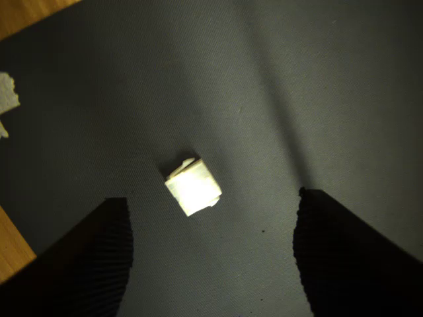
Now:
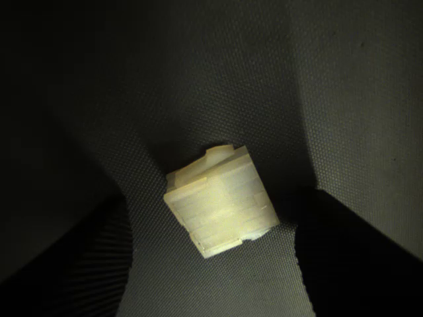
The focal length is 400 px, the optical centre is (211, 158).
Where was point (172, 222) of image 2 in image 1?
[168, 195]
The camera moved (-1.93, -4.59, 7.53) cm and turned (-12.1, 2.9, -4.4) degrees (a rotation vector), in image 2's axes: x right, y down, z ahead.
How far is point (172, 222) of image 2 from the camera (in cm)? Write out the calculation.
In image 1: (168, 195)
Lens distortion: small
Corrected for the turn = (168, 195) rotated by (12.1, -2.9, 4.4) degrees = (148, 106)
Parallax in y = 106 - 222 = -116 px
Pixels from centre = 106 - 158 = -52 px
Depth = (focal length * move down - pixels from centre * move ahead) / parallax = (400 * (-4.59) - (-52) * 7.53) / (-116) = (-1836 - (-391.56)) / (-116) = -1444.44 / (-116) = 12.5 cm
